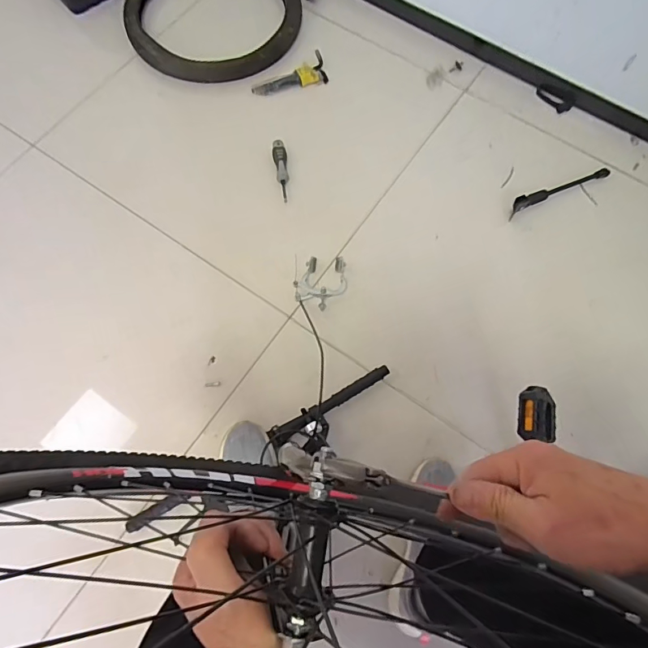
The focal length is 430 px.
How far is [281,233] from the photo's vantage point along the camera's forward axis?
101.8 centimetres

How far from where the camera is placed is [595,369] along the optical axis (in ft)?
3.047

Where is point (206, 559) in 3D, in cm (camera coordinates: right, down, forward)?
(-7.8, 15.5, 28.6)

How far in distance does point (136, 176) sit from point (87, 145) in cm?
15.8

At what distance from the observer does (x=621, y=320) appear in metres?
0.951

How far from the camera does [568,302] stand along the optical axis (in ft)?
3.152

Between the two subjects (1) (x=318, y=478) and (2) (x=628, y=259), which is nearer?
(1) (x=318, y=478)

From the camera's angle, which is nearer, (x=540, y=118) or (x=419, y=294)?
(x=419, y=294)

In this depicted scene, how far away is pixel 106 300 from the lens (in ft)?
3.110

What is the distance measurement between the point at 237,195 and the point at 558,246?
756 millimetres

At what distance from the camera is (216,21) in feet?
3.764

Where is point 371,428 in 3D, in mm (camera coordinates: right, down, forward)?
(98, 217, 897)

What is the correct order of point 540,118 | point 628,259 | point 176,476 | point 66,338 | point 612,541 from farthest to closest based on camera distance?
point 540,118 > point 628,259 > point 66,338 > point 176,476 > point 612,541

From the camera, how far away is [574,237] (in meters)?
1.009

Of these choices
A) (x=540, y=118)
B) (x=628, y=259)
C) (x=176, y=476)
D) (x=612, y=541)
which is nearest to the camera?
(x=612, y=541)

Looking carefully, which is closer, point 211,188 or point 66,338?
point 66,338

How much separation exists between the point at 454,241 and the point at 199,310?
1.972 feet

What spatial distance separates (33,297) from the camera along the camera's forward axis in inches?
37.23

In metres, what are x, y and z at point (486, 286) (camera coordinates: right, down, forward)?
(0.364, -0.085, 0.975)

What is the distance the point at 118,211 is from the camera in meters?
1.011

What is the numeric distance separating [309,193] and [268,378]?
449mm

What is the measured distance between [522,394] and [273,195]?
2.280 feet

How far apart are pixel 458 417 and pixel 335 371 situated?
271 mm
